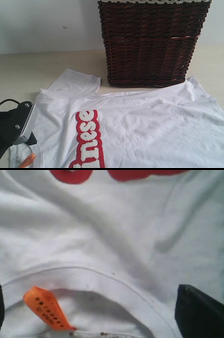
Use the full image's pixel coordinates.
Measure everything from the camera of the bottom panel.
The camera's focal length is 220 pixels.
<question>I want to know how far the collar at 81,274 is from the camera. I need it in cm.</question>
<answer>18.3 cm.</answer>
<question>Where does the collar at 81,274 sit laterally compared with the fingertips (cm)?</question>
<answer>Left 0.8 cm.</answer>
